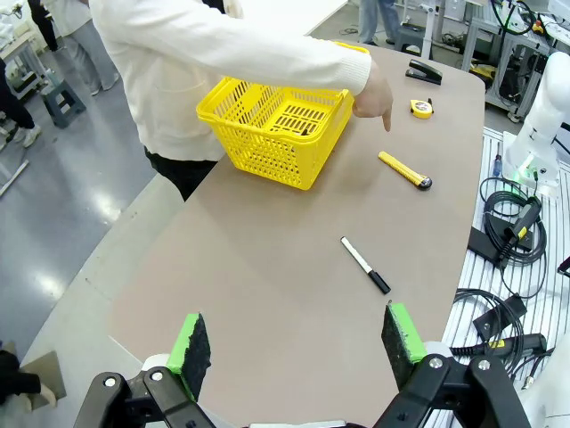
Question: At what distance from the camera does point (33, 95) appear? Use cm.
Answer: 328.6 centimetres from the camera.

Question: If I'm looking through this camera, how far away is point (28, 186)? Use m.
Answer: Depth: 2.207 metres.

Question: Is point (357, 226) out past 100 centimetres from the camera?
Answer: No

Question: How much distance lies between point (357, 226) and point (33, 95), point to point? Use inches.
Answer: The distance is about 189.4 inches.

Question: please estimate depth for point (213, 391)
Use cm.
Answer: I'd say 48.3 centimetres.

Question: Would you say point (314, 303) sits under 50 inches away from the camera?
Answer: Yes

